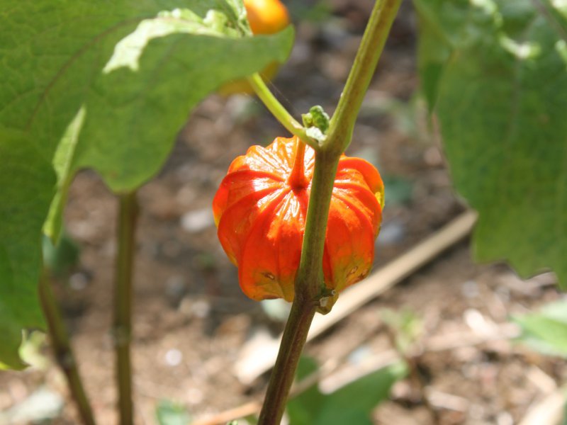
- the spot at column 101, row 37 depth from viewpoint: 27.9 centimetres
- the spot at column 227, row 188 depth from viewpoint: 30.7 centimetres
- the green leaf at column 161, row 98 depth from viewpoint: 26.0 centimetres
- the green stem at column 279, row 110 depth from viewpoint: 27.9 centimetres
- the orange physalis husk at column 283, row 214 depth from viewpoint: 29.7 centimetres
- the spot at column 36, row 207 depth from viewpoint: 29.1 centimetres
